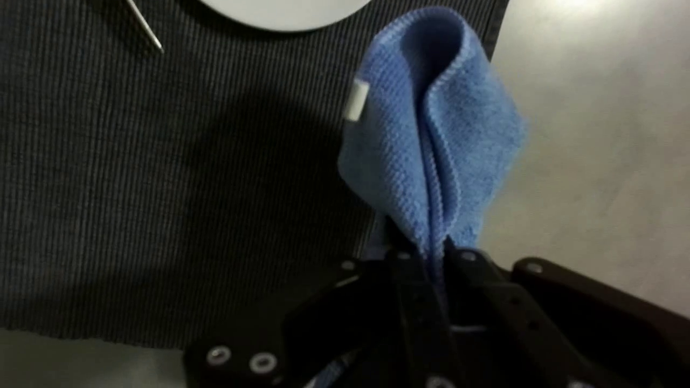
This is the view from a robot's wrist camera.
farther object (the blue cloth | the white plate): The white plate
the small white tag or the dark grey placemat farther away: The dark grey placemat
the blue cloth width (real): 2.7 inches
